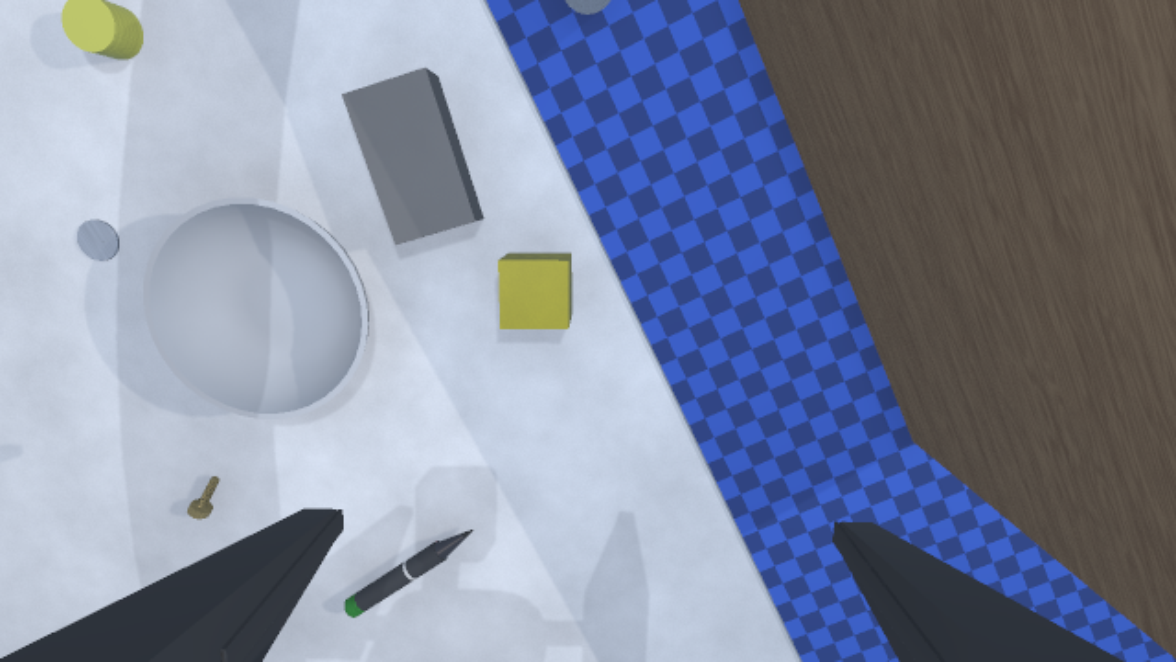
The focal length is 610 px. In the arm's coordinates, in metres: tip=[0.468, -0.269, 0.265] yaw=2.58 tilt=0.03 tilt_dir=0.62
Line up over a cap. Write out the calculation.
Cap: pixel (101, 28)
Going straight down, the gripper lands at: (597, 311)
Error right in the image ≈ -0.232 m
Error up in the image ≈ 0.130 m
Image right, in the arm's axes = (cos(yaw), sin(yaw)) = (cos(2.58), sin(2.58)) = (-0.846, 0.533)
Image up, in the arm's axes = (-sin(yaw), cos(yaw)) = (-0.533, -0.846)
Move = error right × image right + error up × image up = -0.232 × (-0.846, 0.533) + 0.130 × (-0.533, -0.846) = (0.127, -0.234) m
Target = tip + move = (0.468, -0.269) + (0.127, -0.234) = (0.595, -0.503) m
Distance to move = √(0.127² + (-0.234)²) = 0.266 m
Already lined up (within 0.02 m)? 0.266 ≥ 0.02, so no
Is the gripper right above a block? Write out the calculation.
Block: pixel (414, 155)
Going straight down, the gripper lands at: (597, 311)
Error right in the image ≈ -0.088 m
Error up in the image ≈ 0.077 m
Image right, in the arm's axes = (cos(yaw), sin(yaw)) = (cos(2.58), sin(2.58)) = (-0.846, 0.533)
Image up, in the arm's axes = (-sin(yaw), cos(yaw)) = (-0.533, -0.846)
Move = error right × image right + error up × image up = -0.088 × (-0.846, 0.533) + 0.077 × (-0.533, -0.846) = (0.033, -0.112) m
Target = tip + move = (0.468, -0.269) + (0.033, -0.112) = (0.501, -0.381) m
Distance to move = √(0.033² + (-0.112)²) = 0.117 m
Lined up (within 0.02 m)? 0.117 ≥ 0.02, so no
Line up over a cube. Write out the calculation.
Cube: pixel (535, 291)
Going straight down, the gripper lands at: (597, 311)
Error right in the image ≈ -0.030 m
Error up in the image ≈ 0.015 m
Image right, in the arm's axes = (cos(yaw), sin(yaw)) = (cos(2.58), sin(2.58)) = (-0.846, 0.533)
Image up, in the arm's axes = (-sin(yaw), cos(yaw)) = (-0.533, -0.846)
Move = error right × image right + error up × image up = -0.030 × (-0.846, 0.533) + 0.015 × (-0.533, -0.846) = (0.017, -0.029) m
Target = tip + move = (0.468, -0.269) + (0.017, -0.029) = (0.485, -0.298) m
Distance to move = √(0.017² + (-0.029)²) = 0.034 m
Already lined up (within 0.02 m)? 0.034 ≥ 0.02, so no
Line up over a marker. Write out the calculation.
Marker: pixel (403, 574)
Going straight down, the gripper lands at: (597, 311)
Error right in the image ≈ -0.108 m
Error up in the image ≈ -0.155 m
Image right, in the arm's axes = (cos(yaw), sin(yaw)) = (cos(2.58), sin(2.58)) = (-0.846, 0.533)
Image up, in the arm's axes = (-sin(yaw), cos(yaw)) = (-0.533, -0.846)
Move = error right × image right + error up × image up = -0.108 × (-0.846, 0.533) + (-0.155) × (-0.533, -0.846) = (0.174, 0.074) m
Target = tip + move = (0.468, -0.269) + (0.174, 0.074) = (0.642, -0.195) m
Distance to move = √(0.174² + 0.074²) = 0.189 m
Already lined up (within 0.02 m)? 0.189 ≥ 0.02, so no
